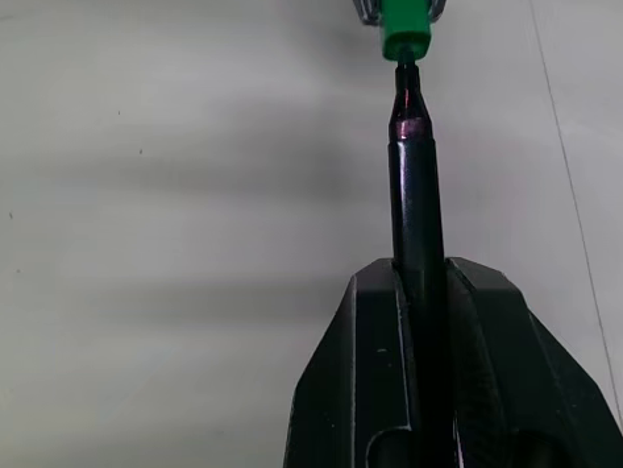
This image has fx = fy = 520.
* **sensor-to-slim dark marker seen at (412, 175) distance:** 9.6 centimeters
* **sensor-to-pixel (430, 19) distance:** 10.5 centimeters
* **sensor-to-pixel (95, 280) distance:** 16.6 centimeters
